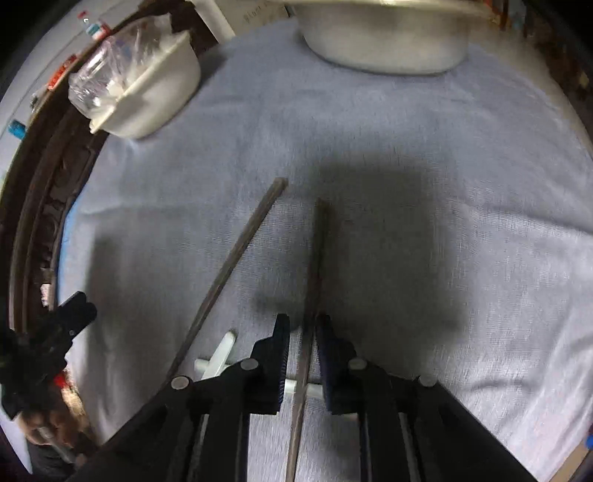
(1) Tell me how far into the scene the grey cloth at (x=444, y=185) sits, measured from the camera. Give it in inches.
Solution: 5 in
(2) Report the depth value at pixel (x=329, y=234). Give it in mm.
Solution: 137 mm
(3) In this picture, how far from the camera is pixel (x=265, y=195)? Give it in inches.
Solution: 6 in
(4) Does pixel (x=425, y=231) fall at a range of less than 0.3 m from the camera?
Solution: yes
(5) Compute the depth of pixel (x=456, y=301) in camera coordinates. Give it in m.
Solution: 0.11 m
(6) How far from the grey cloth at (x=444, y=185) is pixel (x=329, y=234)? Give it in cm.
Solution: 9 cm
